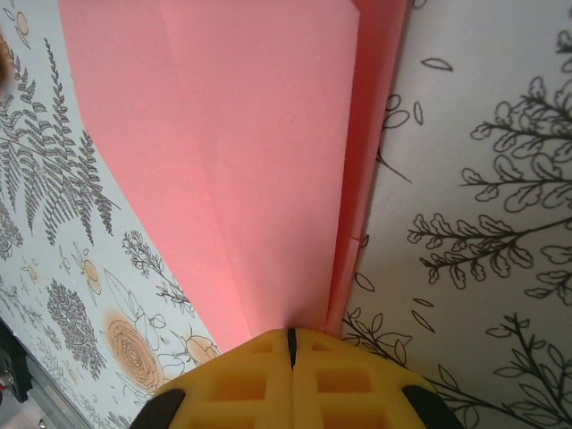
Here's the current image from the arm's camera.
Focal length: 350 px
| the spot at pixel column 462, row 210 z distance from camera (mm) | 61 |
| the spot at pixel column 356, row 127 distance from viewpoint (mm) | 66 |
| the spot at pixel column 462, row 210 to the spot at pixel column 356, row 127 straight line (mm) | 24 |
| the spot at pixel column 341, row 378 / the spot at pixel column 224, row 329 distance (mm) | 50 |
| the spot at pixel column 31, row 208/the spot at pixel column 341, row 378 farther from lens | spot at pixel column 31, row 208 |
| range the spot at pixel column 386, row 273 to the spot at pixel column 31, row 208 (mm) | 183 |
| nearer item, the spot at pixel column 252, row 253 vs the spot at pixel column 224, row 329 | spot at pixel column 252, row 253 |
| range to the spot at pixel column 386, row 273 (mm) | 73 |
